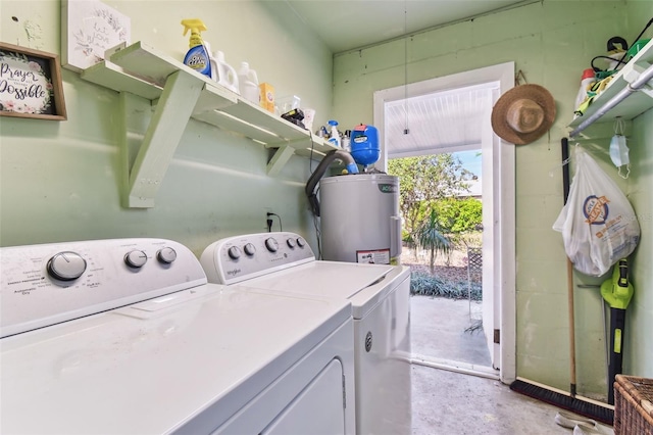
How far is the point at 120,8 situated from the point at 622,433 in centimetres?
238

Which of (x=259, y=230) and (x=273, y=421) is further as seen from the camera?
(x=259, y=230)

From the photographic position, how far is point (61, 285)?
2.14 feet

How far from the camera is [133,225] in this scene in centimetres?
100

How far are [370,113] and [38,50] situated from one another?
2.07 metres

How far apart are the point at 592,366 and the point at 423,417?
1133mm

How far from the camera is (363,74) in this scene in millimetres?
2473

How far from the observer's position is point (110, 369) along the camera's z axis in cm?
44

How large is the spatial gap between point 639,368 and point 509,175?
129 cm

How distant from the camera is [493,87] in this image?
2168mm

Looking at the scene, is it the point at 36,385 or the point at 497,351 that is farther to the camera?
the point at 497,351

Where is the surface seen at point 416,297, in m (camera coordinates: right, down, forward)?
(1.58, 1.40, 5.02)

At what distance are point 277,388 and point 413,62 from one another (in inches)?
98.1

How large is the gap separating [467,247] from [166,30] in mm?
5229

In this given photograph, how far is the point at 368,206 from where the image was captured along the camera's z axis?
5.57ft

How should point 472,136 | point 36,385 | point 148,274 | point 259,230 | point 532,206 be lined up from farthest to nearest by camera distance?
point 472,136
point 532,206
point 259,230
point 148,274
point 36,385

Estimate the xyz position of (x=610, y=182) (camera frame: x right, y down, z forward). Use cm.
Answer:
(169, -21, 171)

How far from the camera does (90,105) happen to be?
2.94ft

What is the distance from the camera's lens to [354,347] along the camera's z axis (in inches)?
31.5

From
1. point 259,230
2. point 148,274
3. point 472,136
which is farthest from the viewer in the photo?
point 472,136

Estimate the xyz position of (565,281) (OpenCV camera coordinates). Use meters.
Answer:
(1.58, 0.42, 1.90)

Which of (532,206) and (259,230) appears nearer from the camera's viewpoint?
(259,230)

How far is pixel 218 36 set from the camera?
137 cm
